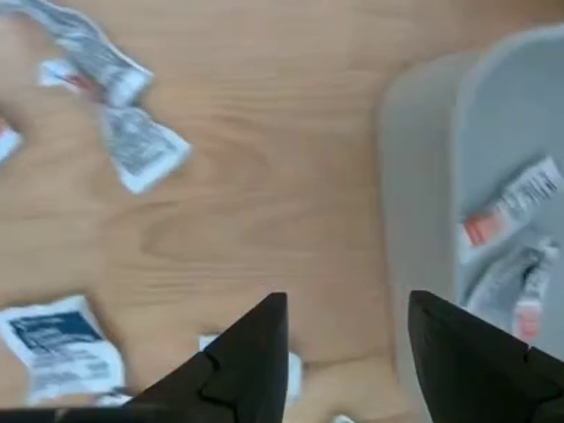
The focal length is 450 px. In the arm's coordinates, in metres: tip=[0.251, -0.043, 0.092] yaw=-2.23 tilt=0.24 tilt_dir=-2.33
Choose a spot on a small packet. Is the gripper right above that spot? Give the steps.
Small packet: pixel (487, 229)
Going straight down, the gripper lands at: (274, 192)
Offset right in the image ~ 0.104 m
Offset up in the image ~ -0.025 m
Image right, in the arm's axes = (cos(yaw), sin(yaw)) = (cos(-2.23), sin(-2.23)) = (-0.612, -0.790)
Image up, in the arm's axes = (-sin(yaw), cos(yaw)) = (0.790, -0.612)
Move = offset right * image right + offset up * image up = 0.104 * (-0.612, -0.790) + (-0.025) * (0.790, -0.612) = (-0.083, -0.067) m
Target = tip + move = (0.251, -0.043) + (-0.083, -0.067) = (0.168, -0.110) m
Length of the move = sqrt((-0.083)**2 + (-0.067)**2) = 0.107 m
Lined up (within 0.02 m)? 0.107 >= 0.02, so no
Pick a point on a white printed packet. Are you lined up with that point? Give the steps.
White printed packet: pixel (150, 151)
Going straight down, the gripper lands at: (274, 192)
Offset right in the image ~ -0.050 m
Offset up in the image ~ 0.021 m
Image right, in the arm's axes = (cos(yaw), sin(yaw)) = (cos(-2.23), sin(-2.23)) = (-0.612, -0.790)
Image up, in the arm's axes = (-sin(yaw), cos(yaw)) = (0.790, -0.612)
Move = offset right * image right + offset up * image up = -0.050 * (-0.612, -0.790) + 0.021 * (0.790, -0.612) = (0.047, 0.027) m
Target = tip + move = (0.251, -0.043) + (0.047, 0.027) = (0.298, -0.016) m
Length of the move = sqrt(0.047**2 + 0.027**2) = 0.054 m
Lined up (within 0.02 m)? 0.054 >= 0.02, so no
